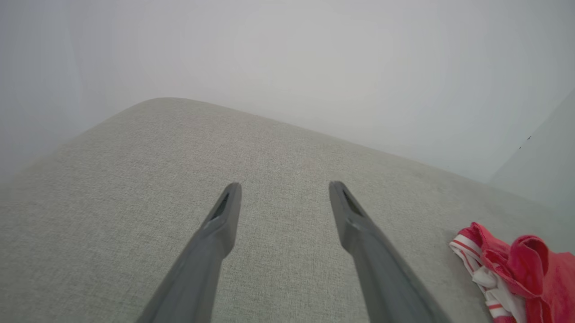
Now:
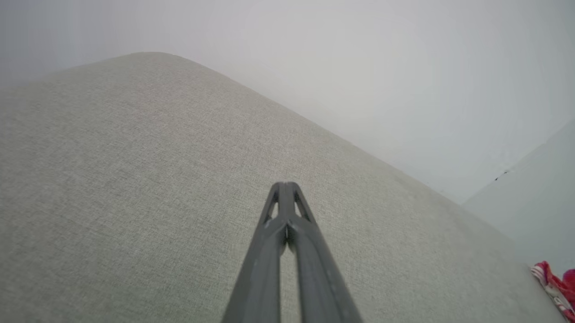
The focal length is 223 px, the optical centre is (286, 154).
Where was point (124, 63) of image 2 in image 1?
[126, 119]
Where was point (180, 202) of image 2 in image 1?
hidden
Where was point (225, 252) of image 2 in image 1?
[257, 298]
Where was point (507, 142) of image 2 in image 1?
[521, 109]
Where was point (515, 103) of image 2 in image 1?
[520, 68]
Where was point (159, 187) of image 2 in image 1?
[180, 243]
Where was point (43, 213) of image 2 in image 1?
[77, 296]
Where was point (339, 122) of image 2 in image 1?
[344, 125]
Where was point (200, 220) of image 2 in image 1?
[226, 270]
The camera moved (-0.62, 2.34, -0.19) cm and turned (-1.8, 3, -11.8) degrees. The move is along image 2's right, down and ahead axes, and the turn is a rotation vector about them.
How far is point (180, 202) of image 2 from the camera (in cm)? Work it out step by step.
Match in image 1: hidden, so can't triangulate
Depth ≈ 19.8 cm
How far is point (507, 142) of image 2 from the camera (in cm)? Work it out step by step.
Match in image 1: (521, 109)
Lens distortion: too large to triangulate
Depth ≈ 64.7 cm
